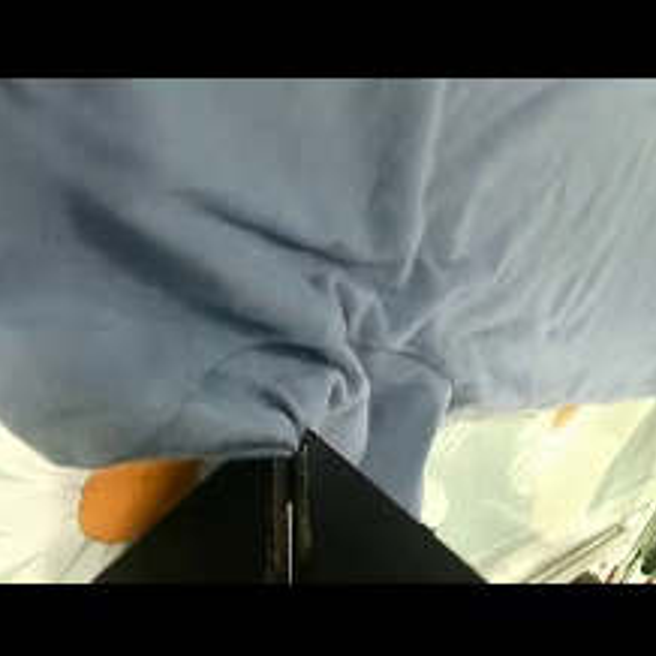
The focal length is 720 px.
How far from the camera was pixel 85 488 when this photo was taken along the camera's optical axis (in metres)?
0.179

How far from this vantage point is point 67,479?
17.3cm

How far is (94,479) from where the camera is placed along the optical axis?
180 mm

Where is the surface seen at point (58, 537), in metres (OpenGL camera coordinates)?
(-0.069, -0.053, -0.181)

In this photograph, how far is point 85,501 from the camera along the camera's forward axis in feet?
0.593

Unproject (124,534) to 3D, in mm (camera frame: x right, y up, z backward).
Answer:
(-56, -57, -196)

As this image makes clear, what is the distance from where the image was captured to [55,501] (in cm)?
17.4

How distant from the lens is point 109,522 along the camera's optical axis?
19.0cm

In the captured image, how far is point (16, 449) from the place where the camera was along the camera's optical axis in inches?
6.22

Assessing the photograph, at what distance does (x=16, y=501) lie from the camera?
0.165m

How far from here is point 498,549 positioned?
462mm
